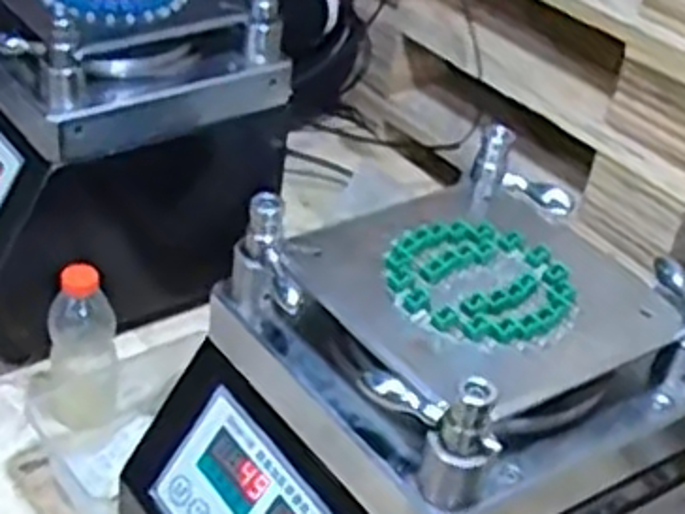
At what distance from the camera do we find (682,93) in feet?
3.66

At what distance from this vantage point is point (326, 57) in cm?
131.0

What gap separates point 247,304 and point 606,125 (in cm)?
66.6

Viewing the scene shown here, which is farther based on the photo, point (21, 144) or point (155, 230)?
point (155, 230)

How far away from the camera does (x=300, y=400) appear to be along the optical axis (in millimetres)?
595

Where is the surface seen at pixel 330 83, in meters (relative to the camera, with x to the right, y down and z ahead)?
(-0.020, -0.204, 1.339)

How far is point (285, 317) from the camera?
2.099ft

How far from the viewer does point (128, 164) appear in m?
0.95

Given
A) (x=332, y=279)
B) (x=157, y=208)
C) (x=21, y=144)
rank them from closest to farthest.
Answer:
(x=332, y=279), (x=21, y=144), (x=157, y=208)

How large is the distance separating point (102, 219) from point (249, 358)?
371 mm

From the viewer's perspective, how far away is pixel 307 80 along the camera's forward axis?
4.295 ft

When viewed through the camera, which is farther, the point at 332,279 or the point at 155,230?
the point at 155,230

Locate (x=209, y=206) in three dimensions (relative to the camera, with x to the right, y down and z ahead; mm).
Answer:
(-129, -47, 1043)

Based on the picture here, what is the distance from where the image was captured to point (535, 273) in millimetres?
636

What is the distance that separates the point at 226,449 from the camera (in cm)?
64.8

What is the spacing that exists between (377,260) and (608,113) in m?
0.64

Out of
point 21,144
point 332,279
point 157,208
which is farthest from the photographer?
point 157,208

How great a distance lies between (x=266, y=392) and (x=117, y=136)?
32.3 cm

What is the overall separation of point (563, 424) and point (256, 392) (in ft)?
0.56

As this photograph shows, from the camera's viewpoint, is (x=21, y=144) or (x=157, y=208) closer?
(x=21, y=144)

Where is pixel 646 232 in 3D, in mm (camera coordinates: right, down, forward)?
(329, -23, 1254)

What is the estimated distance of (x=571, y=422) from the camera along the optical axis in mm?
590

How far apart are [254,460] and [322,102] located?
0.79 metres
